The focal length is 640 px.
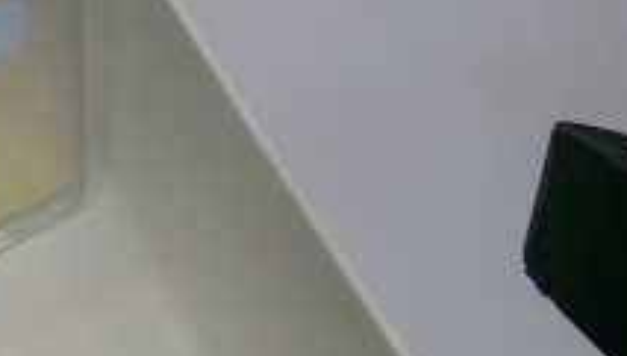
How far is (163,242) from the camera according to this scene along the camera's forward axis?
214 mm

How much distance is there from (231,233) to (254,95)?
126 millimetres

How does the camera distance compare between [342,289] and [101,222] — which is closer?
[342,289]

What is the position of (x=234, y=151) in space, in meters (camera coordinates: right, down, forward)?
(-0.021, -0.007, 0.164)

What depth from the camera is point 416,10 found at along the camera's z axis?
37.3 cm

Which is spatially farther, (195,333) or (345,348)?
(195,333)

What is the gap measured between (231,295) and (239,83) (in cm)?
12.9

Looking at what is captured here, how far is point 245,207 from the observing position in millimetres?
167

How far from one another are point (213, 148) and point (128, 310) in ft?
0.253

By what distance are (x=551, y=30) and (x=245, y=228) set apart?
0.307 metres

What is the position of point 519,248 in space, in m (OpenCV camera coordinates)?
(0.091, 0.032, 0.304)

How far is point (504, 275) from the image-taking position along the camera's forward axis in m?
0.292

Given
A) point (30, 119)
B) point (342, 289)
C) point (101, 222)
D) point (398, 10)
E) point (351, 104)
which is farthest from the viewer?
point (398, 10)

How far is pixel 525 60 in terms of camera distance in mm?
386

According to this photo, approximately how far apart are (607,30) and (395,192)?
22.6 centimetres

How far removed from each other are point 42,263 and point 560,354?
0.212 metres

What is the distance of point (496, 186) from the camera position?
32.0cm

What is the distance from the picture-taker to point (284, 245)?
159 mm

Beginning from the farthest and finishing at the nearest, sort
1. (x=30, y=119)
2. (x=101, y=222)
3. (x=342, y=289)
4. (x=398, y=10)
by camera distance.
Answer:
1. (x=398, y=10)
2. (x=101, y=222)
3. (x=30, y=119)
4. (x=342, y=289)

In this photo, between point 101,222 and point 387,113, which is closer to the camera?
point 101,222

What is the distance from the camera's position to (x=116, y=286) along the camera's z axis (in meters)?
0.216

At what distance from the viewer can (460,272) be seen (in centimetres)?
28.3

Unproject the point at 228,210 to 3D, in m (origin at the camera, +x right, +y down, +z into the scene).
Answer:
(-0.024, 0.009, 0.175)
